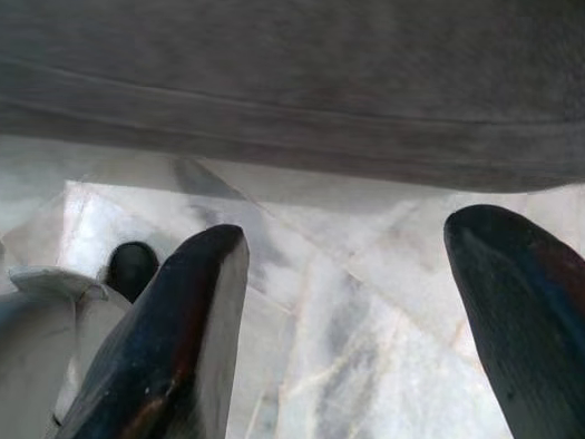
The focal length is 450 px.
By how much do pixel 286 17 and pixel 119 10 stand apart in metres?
0.083

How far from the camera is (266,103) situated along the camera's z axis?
26.4 centimetres

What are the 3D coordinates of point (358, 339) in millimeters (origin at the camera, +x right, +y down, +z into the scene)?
(98, 179, 680)

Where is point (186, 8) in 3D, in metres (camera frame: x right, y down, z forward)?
(-0.052, -0.104, 0.216)

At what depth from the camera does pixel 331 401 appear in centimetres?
67.5

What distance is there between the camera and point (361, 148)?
0.307 m

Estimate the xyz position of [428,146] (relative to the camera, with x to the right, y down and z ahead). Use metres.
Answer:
(0.088, -0.048, 0.291)

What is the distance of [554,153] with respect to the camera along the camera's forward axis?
287 millimetres

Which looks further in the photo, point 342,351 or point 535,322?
point 342,351

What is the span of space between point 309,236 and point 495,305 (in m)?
0.587

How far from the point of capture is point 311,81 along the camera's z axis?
9.74 inches

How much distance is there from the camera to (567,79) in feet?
0.819

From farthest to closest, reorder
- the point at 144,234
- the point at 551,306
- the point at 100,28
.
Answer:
the point at 144,234
the point at 100,28
the point at 551,306

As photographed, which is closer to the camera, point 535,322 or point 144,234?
point 535,322

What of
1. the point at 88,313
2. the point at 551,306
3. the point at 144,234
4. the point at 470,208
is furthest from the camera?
the point at 144,234

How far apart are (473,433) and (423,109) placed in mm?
646

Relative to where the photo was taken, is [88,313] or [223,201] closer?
[88,313]

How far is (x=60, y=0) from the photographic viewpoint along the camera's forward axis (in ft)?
0.687

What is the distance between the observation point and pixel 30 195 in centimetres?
58.1

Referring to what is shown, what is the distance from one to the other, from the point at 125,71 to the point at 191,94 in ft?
0.124

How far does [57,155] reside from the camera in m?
0.583

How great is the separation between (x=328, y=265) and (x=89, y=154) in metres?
0.371

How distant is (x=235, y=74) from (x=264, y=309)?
0.463 m
